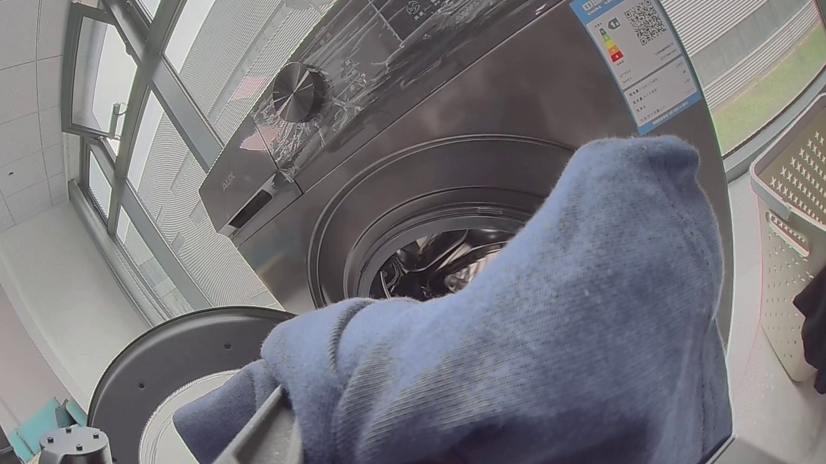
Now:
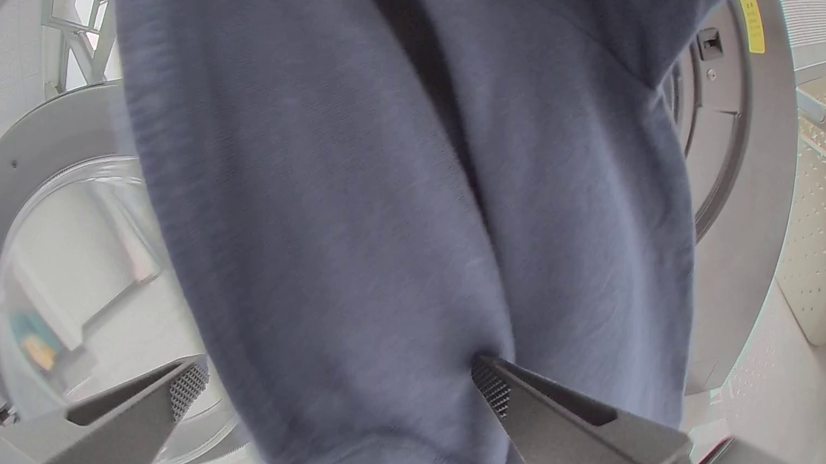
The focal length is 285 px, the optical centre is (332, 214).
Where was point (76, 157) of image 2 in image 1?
[192, 377]
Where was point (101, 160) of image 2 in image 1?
[212, 377]
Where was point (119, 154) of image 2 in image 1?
[225, 371]
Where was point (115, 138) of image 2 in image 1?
[220, 361]
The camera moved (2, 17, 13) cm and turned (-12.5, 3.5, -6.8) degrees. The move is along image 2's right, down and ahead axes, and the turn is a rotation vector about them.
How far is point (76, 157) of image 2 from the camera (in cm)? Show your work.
Same point in image 1: (192, 377)
Lens distortion: too large to triangulate
Depth by eye ≈ 21.0 cm
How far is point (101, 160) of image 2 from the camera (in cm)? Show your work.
Same point in image 1: (212, 377)
Lens distortion: too large to triangulate
Depth by eye ≈ 22.1 cm
